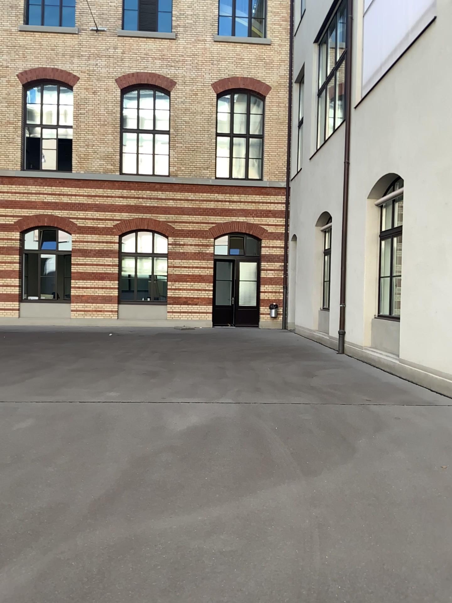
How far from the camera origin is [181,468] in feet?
12.2

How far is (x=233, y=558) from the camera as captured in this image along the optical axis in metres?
2.54

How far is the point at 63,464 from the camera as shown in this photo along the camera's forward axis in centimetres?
378

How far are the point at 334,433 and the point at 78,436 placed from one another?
231 centimetres

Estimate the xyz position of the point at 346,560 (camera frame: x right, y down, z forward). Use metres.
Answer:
(0.60, 1.31, 2.52)

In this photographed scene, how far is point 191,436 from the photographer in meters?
4.49

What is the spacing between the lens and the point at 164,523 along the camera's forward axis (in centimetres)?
289

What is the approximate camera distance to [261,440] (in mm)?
4406

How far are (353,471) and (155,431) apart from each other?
5.99 feet

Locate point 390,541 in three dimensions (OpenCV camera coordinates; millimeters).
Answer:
(880, 1299, 2699)

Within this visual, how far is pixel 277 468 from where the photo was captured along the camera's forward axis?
3.76m

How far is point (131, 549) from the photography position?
261cm

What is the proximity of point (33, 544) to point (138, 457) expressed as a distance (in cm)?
135

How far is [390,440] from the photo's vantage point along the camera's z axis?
4488 millimetres

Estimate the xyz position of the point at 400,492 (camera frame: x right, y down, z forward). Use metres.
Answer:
(1.16, 1.28, 3.35)
